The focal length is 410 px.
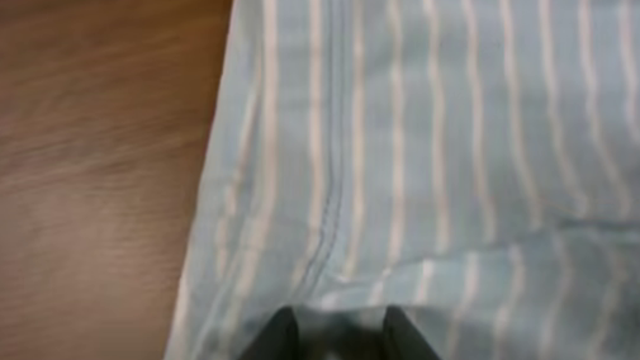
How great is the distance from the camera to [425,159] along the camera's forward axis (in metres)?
0.10

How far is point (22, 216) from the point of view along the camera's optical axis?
0.364 ft

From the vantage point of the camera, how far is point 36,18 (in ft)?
0.39

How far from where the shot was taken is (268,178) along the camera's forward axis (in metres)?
0.10

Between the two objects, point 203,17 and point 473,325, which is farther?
point 203,17

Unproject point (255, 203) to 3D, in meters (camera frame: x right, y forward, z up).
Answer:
(-0.016, 0.103, -0.006)

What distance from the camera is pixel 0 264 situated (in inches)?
4.30

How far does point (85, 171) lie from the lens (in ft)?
0.37

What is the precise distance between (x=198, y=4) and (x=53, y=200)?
66 mm

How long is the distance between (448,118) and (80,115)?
0.322 ft

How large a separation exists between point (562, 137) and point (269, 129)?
0.07 meters

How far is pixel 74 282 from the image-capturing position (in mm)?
107

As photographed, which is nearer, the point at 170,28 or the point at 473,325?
the point at 473,325

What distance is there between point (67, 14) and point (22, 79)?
2.2cm

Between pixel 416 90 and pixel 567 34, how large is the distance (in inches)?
1.72

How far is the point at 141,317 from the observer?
105 mm

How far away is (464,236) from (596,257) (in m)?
0.03

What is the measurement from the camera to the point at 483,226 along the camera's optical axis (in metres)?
0.10

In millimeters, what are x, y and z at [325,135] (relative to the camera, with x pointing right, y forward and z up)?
(1, 105, 11)

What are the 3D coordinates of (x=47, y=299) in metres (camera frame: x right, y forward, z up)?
(-0.069, 0.107, -0.030)
